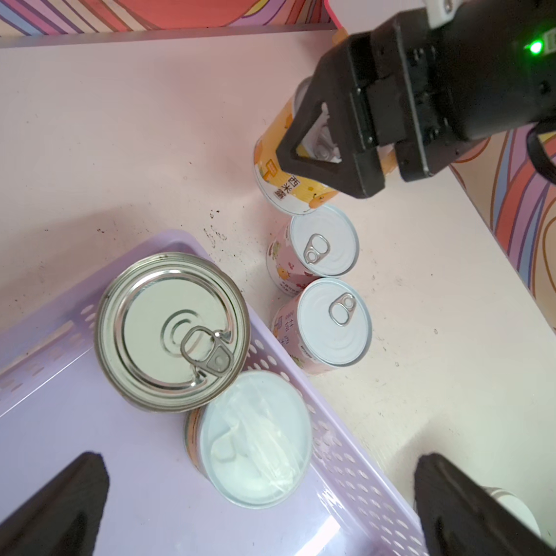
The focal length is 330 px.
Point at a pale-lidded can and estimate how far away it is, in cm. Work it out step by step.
Location: (254, 436)
Opposite edges: (208, 479), (304, 403)
Apparent size = √((304 - 208)² + (479 - 403)²) = 122 px
Actual size ≈ 7.4 cm
Depth = focal length · actual size / apparent size = 330 · 7.4 / 122 = 20.0 cm
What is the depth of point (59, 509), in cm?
7.8
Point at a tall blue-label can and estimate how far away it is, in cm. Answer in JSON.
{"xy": [172, 330], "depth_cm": 18.5}
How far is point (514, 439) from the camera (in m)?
0.39
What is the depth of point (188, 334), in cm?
18.6
